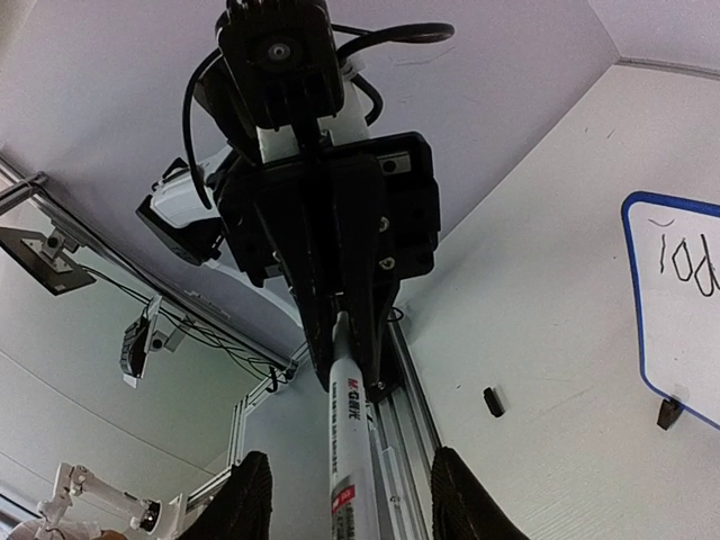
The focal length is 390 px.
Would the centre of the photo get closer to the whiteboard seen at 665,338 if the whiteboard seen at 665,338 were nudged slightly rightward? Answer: No.
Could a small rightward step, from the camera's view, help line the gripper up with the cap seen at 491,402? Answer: Yes.
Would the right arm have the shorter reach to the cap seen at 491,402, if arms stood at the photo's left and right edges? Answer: Yes.
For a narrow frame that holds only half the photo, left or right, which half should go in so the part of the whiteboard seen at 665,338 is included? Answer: Right.
